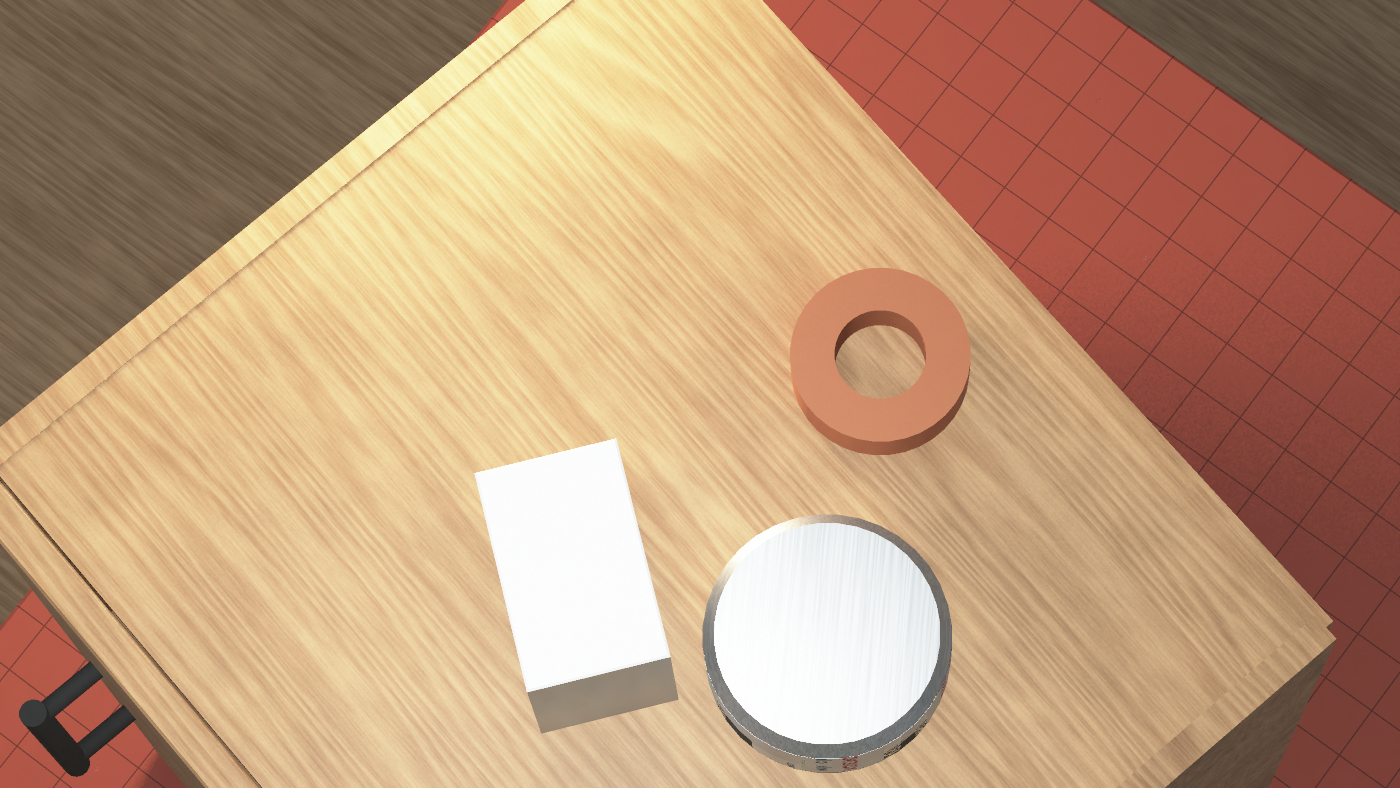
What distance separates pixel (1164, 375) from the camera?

Somewhere near 2.17 m.

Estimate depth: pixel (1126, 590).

It's 1.63 m away.

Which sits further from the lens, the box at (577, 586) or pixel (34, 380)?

It's pixel (34, 380).

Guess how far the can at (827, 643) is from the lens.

Roughly 1.60 m from the viewpoint.

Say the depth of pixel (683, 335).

Depth: 1.66 m.

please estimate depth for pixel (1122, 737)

1.62 m, roughly.

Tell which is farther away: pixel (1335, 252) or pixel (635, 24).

Pixel (1335, 252) is more distant.

